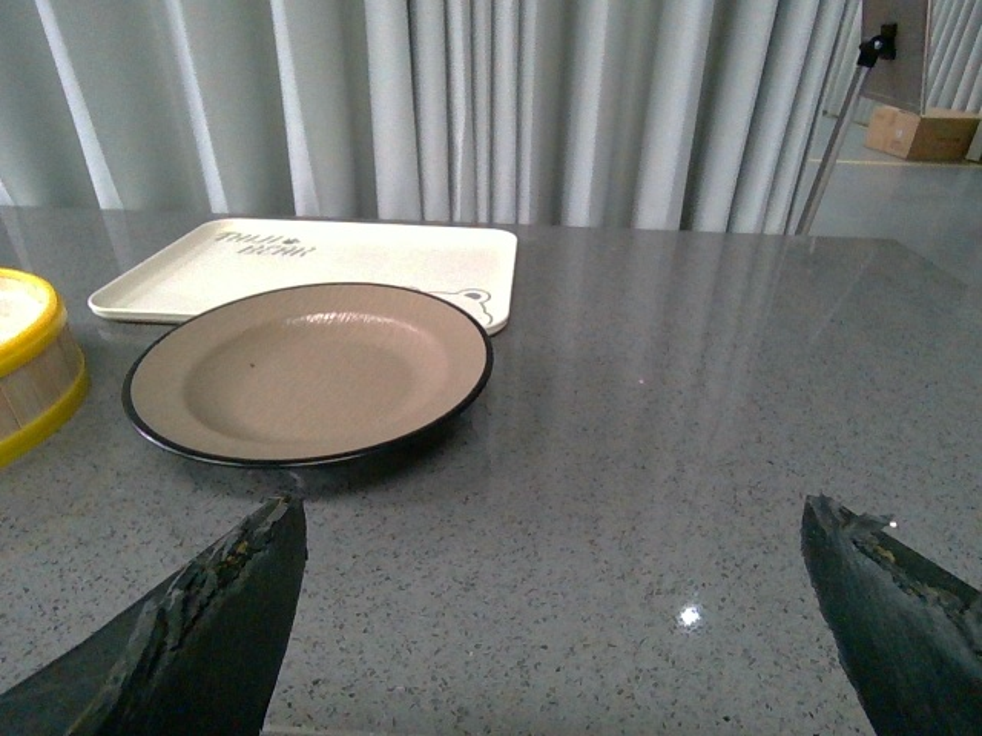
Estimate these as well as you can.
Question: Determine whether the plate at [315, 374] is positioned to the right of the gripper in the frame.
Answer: No

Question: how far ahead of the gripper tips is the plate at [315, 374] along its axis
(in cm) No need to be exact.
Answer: Approx. 29 cm

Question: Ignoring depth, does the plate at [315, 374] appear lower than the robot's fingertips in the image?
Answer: No

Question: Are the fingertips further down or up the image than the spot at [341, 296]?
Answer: Down

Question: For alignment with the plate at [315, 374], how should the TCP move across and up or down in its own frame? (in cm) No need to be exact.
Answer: Left: 13 cm, down: 14 cm

